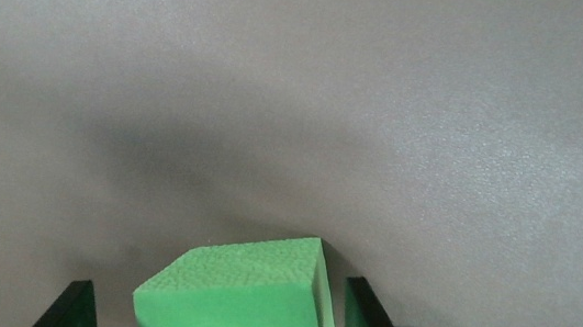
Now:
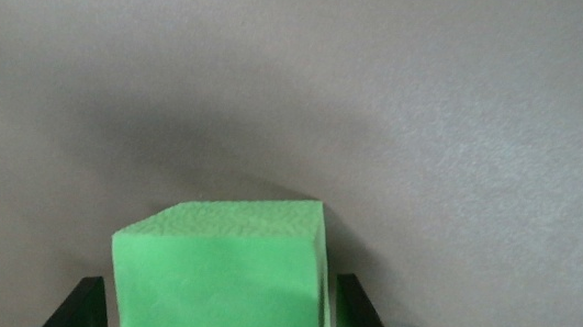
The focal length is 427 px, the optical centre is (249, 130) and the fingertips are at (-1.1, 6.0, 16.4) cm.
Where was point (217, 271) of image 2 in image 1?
[229, 319]
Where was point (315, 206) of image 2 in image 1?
[313, 245]
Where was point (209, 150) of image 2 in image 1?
[211, 183]
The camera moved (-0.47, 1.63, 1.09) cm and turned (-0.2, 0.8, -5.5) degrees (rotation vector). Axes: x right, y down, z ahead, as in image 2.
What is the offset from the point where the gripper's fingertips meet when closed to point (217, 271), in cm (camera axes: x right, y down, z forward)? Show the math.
Same point in image 1: (229, 319)
Lens distortion: small
With the camera's turn undone = (229, 319) rotated by (0.2, -0.8, 5.5) degrees = (205, 314)
Parallax in y = 314 − 271 = 43 px
Pixels from centre = 314 − 130 = 184 px
Depth = (focal length × move down − pixels from centre × move ahead) ÷ parallax = (427 × 1.63 − 184 × 1.09) ÷ 43 = (696.01 − 200.56) ÷ 43 = 495.45 ÷ 43 = 11.5 cm
Right of the camera = (x − centre x) × depth ÷ focal length = (217 − 249) × 11.5 ÷ 427 = -0.9 cm
Down from the camera = (y − centre y) × depth ÷ focal length = (271 − 130) × 11.5 ÷ 427 = 3.8 cm
Offset = (right, down, depth) − fingertips = (-0.9, 3.8, 11.5) − (-1.1, 6.0, 16.4) = (0.2, -2.2, -4.9) cm
Between the fingers? no
